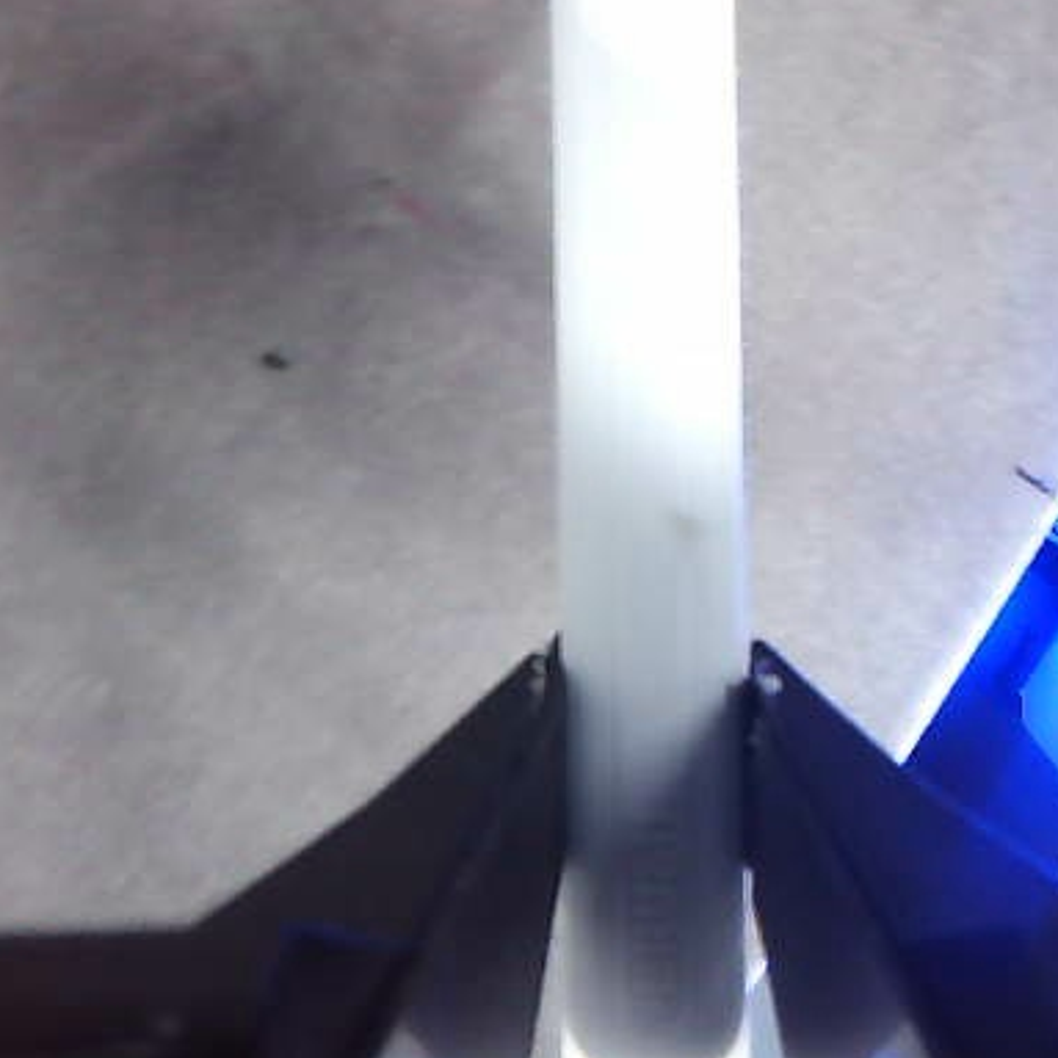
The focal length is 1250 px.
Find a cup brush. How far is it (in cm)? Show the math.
Position in the image: (639, 266)
Endpoints: (556, 431), (741, 429)
Span in pixels = √((741 - 556)² + (431 - 429)²) = 185 px
Real span ≈ 1.7 cm
Distance from the camera = focal length · real span / span in pixels = 1250 · 1.7 / 185 = 11.5 cm
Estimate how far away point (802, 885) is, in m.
0.099
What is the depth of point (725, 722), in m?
0.115
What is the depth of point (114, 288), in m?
0.264
